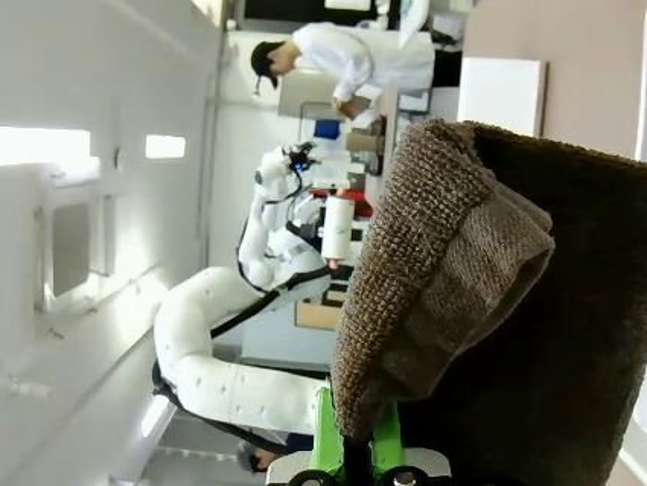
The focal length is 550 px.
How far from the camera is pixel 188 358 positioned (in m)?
1.038

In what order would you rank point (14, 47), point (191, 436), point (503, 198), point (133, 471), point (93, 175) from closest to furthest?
point (503, 198) → point (14, 47) → point (93, 175) → point (133, 471) → point (191, 436)

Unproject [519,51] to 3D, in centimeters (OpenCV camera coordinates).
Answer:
(27.7, -27.3, 72.5)

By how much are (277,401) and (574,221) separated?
0.906 m

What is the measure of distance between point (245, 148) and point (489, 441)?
593.9cm

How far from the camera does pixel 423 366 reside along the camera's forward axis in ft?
0.364

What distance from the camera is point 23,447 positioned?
8.195ft

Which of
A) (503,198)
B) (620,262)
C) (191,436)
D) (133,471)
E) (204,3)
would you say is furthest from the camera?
(204,3)

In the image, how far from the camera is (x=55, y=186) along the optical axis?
112.64 inches

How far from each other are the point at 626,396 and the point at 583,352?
2.0 cm

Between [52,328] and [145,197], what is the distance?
162.0cm

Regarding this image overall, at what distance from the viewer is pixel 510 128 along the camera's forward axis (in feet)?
2.182

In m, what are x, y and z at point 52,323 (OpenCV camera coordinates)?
(-1.541, 0.451, 2.889)

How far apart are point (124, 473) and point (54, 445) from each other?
1132mm

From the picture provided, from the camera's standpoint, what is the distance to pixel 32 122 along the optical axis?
258.4cm

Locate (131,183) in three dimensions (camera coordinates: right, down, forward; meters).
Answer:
(-1.439, -0.448, 4.002)

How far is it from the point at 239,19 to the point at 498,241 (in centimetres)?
648.3

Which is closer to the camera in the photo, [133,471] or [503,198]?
[503,198]

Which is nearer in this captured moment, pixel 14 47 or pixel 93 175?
pixel 14 47

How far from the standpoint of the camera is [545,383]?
131 mm

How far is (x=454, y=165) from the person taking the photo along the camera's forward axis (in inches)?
4.15

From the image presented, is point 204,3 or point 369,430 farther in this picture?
point 204,3

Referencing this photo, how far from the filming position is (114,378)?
377.0 cm
